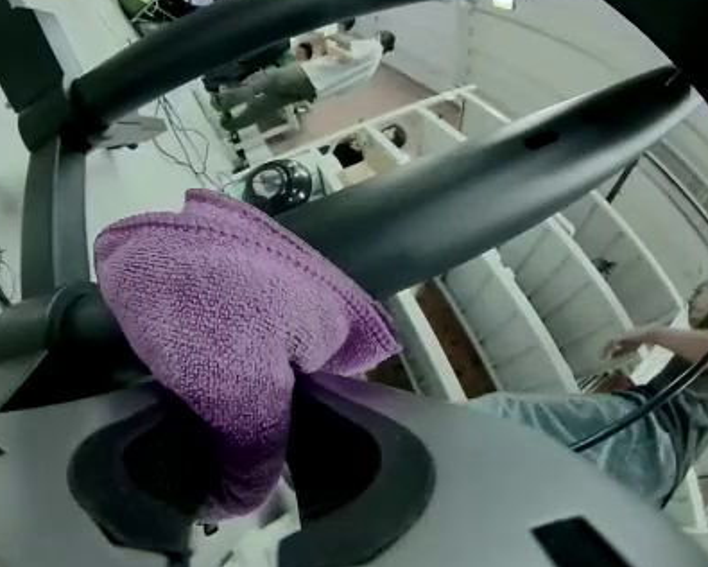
The range from the camera to the point at [22, 148] is 0.13 metres.
Judging by eye, the point at [215, 158] is 1.30 metres from the camera.
The point at [144, 165] sits 0.44 metres from the camera.
Judging by eye, the point at [67, 232] is 0.10 metres from the camera.
The camera sees the point at [420, 24] at a depth of 2.86 metres.
Relative to the camera, the point at [382, 117] sits at a depth of 1.75 metres.
The vector from the point at [144, 165] to the point at [22, 148] has a length of 0.35 metres.
